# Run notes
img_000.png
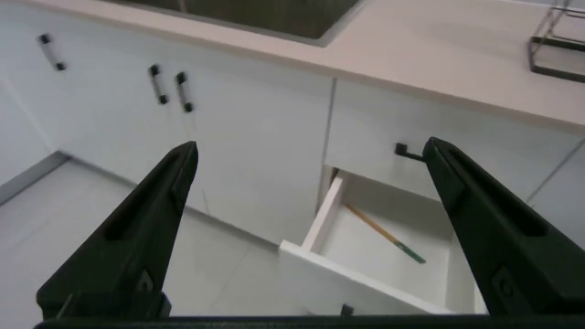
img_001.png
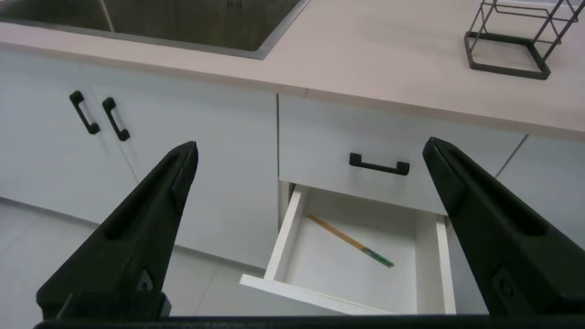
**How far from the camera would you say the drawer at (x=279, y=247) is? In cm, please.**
56.6

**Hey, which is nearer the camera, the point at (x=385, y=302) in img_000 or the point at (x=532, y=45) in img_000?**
point at (x=385, y=302) in img_000

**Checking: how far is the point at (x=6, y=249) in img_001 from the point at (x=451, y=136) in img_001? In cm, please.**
140.5

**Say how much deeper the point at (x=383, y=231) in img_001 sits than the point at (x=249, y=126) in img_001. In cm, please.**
19.8

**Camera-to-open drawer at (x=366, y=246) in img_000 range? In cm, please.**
72.3

